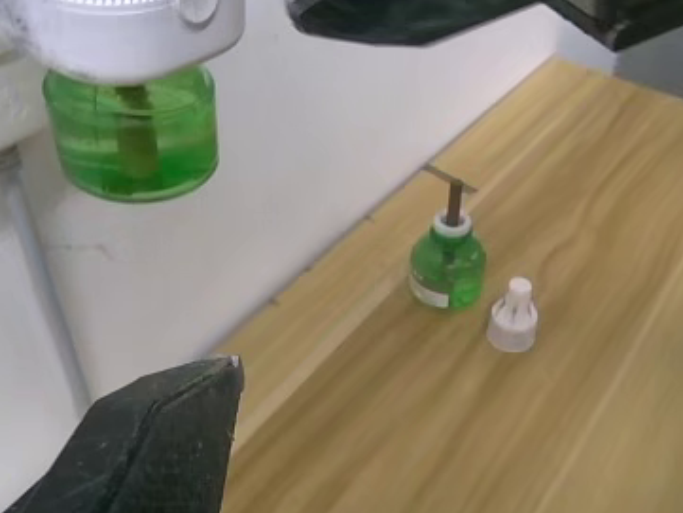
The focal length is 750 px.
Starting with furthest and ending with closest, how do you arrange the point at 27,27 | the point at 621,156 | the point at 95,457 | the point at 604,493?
the point at 621,156 > the point at 604,493 > the point at 27,27 > the point at 95,457

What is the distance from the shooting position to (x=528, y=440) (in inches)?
15.06

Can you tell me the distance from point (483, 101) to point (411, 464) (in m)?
0.374

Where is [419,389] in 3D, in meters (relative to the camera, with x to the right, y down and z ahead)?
(0.042, 0.072, 0.411)

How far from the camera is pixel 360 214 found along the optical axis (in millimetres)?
546

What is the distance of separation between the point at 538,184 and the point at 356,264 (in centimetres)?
16.1

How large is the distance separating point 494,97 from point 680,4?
19.58 inches

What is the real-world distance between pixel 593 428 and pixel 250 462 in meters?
0.180

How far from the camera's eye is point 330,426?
1.293 ft

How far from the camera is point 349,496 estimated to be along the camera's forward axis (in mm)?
362

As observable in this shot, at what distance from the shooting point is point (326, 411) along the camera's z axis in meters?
0.402

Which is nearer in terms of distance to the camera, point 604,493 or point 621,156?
point 604,493

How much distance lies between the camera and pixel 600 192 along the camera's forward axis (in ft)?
1.790

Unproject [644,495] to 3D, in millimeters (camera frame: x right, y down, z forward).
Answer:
(151, 119, 356)

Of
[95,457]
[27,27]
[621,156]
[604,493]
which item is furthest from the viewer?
[621,156]

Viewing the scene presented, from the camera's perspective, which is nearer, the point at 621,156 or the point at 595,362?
the point at 595,362

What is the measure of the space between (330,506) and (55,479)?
30.4 centimetres

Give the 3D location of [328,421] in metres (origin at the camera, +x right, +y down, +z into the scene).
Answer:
(-0.008, 0.086, 0.397)

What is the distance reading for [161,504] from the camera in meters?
0.075

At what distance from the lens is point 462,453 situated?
37.8cm

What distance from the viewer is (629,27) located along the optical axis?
17.7 cm
